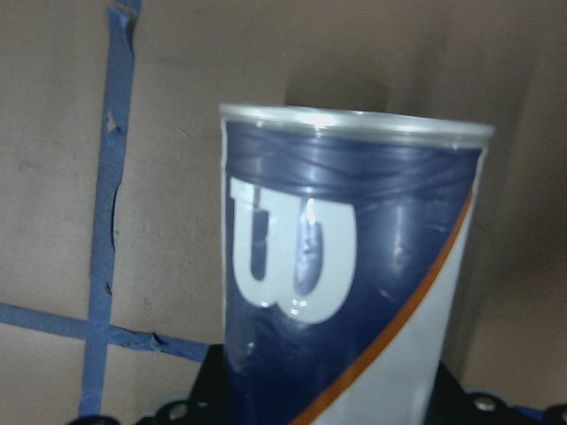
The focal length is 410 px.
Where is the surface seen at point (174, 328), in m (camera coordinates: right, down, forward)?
(-0.051, 0.053, 0.181)

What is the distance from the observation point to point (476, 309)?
174 millimetres

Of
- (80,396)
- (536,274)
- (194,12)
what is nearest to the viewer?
(194,12)

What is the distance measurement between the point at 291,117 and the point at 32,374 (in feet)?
0.59

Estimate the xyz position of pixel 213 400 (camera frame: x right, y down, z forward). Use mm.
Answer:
(-22, 55, 117)

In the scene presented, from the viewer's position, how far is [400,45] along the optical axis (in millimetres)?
149

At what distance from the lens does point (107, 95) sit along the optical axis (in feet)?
0.51

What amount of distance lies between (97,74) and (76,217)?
0.06 m

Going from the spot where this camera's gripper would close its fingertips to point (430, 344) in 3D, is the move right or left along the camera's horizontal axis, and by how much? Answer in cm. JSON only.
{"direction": "right", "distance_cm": 2.6}

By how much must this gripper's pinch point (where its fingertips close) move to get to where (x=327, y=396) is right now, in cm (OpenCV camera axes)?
(-0.1, -1.3, -5.7)

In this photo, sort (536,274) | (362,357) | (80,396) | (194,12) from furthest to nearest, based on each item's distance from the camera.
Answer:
(80,396), (536,274), (194,12), (362,357)

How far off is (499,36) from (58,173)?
0.18 metres

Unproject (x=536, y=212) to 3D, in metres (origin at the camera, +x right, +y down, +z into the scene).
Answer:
(0.099, 0.001, 0.163)

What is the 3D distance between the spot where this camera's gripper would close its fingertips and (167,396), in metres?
0.08

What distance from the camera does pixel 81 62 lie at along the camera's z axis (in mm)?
154

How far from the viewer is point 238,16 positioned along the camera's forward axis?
148mm

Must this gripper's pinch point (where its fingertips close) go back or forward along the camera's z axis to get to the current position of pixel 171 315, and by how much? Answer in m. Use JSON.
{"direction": "forward", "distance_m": 0.019}

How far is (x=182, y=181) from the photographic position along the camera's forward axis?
0.538ft

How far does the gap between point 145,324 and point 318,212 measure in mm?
119

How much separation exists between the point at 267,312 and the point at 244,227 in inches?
0.88

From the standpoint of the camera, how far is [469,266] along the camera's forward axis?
169mm

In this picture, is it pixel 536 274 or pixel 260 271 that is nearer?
pixel 260 271

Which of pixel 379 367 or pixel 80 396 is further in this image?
pixel 80 396

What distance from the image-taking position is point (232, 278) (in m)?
0.11

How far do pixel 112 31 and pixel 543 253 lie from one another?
7.47 inches

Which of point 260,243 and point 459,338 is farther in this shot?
point 459,338

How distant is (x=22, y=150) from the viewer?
0.534 feet
